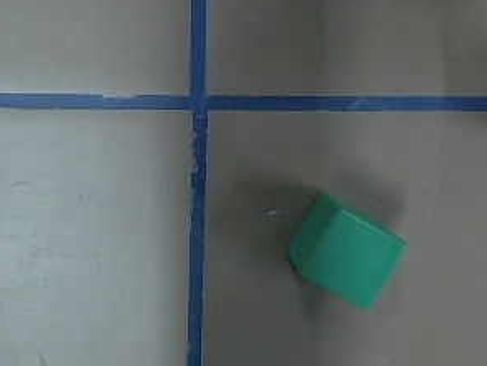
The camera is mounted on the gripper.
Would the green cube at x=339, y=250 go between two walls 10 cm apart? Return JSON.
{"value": true}
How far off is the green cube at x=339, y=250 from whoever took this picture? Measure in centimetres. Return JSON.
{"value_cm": 46.8}
